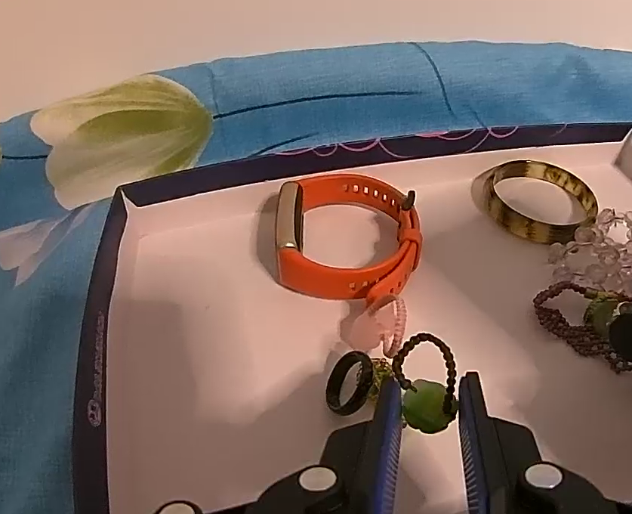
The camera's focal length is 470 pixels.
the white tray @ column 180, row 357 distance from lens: 0.171 m
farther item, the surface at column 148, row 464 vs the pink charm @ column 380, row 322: The pink charm @ column 380, row 322
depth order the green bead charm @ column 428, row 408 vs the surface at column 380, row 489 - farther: The green bead charm @ column 428, row 408
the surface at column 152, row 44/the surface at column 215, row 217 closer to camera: The surface at column 215, row 217
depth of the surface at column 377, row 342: 0.163 m
